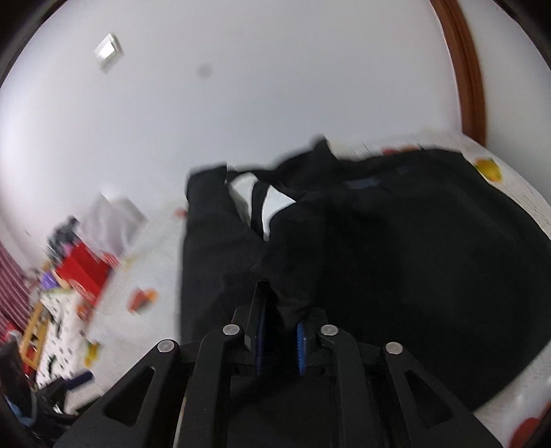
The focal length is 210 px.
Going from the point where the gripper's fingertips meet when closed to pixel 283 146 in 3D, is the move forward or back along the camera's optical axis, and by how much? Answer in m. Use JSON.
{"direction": "forward", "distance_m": 0.318}

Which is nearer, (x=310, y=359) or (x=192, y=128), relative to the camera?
(x=310, y=359)

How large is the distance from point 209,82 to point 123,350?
1.752ft

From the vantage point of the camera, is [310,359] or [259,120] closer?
[310,359]

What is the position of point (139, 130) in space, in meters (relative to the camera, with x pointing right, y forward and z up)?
(-0.355, 0.412, 0.268)

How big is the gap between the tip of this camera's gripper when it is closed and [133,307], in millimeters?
329

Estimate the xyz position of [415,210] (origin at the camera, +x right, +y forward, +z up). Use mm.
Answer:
(145, 190, 26)

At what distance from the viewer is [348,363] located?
2.37 inches

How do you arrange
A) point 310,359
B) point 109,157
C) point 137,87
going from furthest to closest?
point 109,157, point 137,87, point 310,359

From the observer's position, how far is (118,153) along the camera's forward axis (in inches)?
17.32

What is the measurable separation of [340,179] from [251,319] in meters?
0.270

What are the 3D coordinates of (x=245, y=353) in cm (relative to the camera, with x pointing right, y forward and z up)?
(-1.2, 7.2, -4.5)

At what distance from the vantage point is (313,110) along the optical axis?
38.9cm

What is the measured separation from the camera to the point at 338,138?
425mm

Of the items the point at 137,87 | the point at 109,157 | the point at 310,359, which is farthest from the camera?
the point at 109,157

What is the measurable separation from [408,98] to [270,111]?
0.310 m

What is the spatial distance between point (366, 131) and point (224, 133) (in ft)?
1.049

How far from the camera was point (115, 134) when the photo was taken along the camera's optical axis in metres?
0.408

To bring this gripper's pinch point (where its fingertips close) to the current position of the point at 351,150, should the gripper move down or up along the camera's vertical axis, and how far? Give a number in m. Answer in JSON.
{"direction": "up", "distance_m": 0.223}

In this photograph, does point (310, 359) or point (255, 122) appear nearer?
point (310, 359)

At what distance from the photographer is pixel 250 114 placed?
15.82 inches

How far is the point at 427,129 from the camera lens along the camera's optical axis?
14.40 inches

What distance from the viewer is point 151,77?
327 mm

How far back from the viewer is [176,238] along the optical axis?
1.344 feet

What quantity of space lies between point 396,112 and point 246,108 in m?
0.328

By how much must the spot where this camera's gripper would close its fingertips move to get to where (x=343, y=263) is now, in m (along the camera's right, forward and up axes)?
(0.051, 0.035, 0.014)

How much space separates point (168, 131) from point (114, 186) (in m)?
0.269
